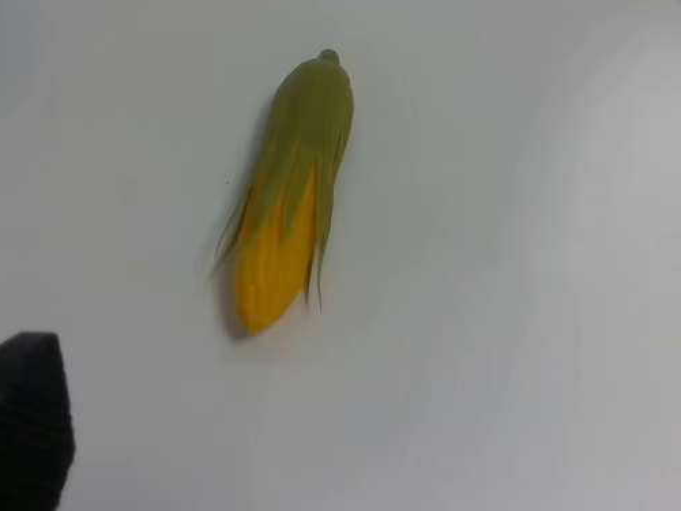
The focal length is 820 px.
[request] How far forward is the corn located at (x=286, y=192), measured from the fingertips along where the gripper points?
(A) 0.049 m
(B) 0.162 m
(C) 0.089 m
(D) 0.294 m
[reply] D
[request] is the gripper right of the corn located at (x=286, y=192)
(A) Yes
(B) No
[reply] A
